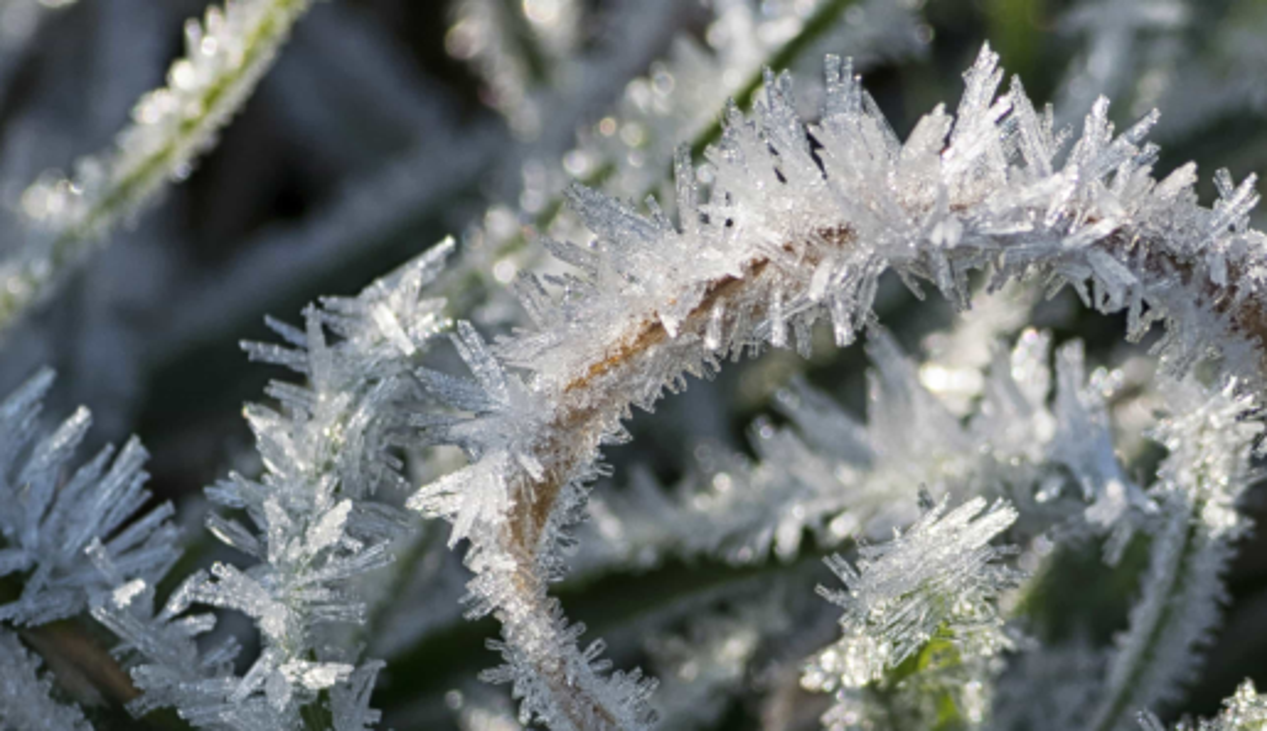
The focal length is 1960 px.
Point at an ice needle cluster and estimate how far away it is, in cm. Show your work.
Position in the image: (296, 525)
Endpoints: (207, 727), (444, 244)
Size in pixels = √((444 - 207)² + (727 - 244)²) = 538 px
Real size ≈ 2.8 cm
Depth = focal length × real size / size in pixels = 1960 × 2.8 / 538 = 10.2 cm
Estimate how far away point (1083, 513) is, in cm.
11.4
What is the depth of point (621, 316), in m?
0.095
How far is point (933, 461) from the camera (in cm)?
12.0
